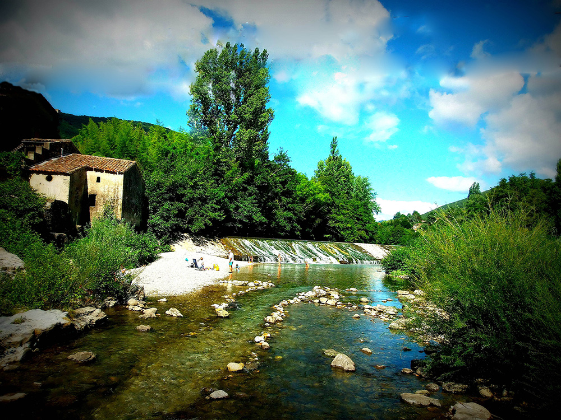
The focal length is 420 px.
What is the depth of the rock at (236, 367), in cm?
777.1
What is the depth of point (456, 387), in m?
6.828
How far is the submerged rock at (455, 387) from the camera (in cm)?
689.8
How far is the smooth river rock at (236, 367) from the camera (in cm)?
777.1
